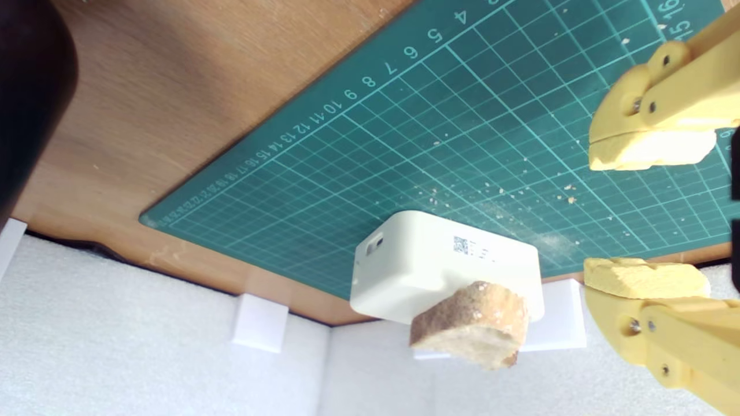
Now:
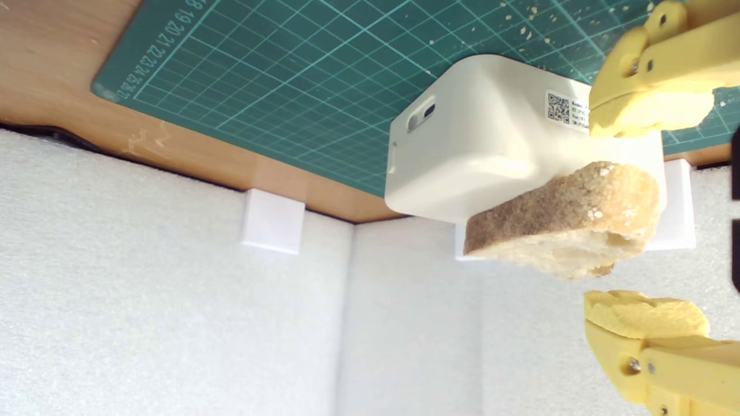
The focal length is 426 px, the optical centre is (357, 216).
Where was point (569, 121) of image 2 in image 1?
[467, 253]
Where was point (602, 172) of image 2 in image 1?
[480, 288]
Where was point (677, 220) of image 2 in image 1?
[570, 324]
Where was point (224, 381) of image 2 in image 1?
out of view
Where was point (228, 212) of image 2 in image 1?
[222, 314]
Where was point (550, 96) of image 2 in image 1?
[455, 237]
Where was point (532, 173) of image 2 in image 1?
[442, 287]
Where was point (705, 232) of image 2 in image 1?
[593, 334]
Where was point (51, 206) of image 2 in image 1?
[81, 305]
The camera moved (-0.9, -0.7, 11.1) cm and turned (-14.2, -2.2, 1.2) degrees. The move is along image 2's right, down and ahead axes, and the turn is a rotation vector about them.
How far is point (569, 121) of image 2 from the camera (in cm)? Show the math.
In image 1: (467, 253)
Lens distortion: small
Corrected for the turn = (467, 253) rotated by (14.2, 2.2, -1.2) degrees = (486, 144)
Disparity in x = 486 - 569 = -83 px
Pixels from centre = 486 - 357 = 129 px
Depth = (focal length * move right - pixels from centre * move ahead) / disparity = (426 * (-0.9) - 129 * 11.1) / (-83) = (-383.4 - 1431.9) / (-83) = -1815.3 / (-83) = 21.9 cm
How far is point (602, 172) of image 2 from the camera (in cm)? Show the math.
In image 1: (480, 288)
Lens distortion: small
Corrected for the turn = (480, 288) rotated by (14.2, 2.2, -1.2) degrees = (497, 179)
Disparity in x = 497 - 602 = -105 px
Pixels from centre = 497 - 357 = 140 px
Depth = (focal length * move right - pixels from centre * move ahead) / disparity = (426 * (-0.9) - 140 * 11.1) / (-105) = (-383.4 - 1554) / (-105) = -1937.4 / (-105) = 18.5 cm
